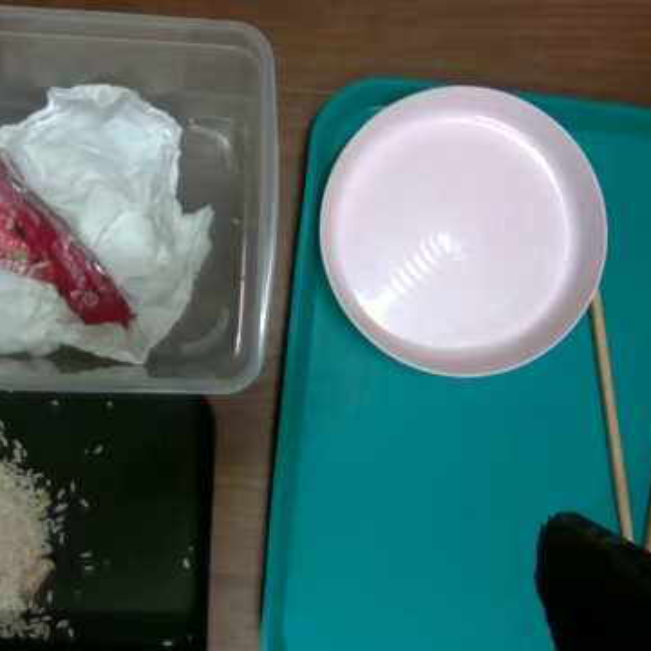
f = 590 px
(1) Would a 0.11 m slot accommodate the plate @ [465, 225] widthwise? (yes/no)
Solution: No.
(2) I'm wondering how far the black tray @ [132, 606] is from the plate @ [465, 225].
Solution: Straight line: 0.334 m.
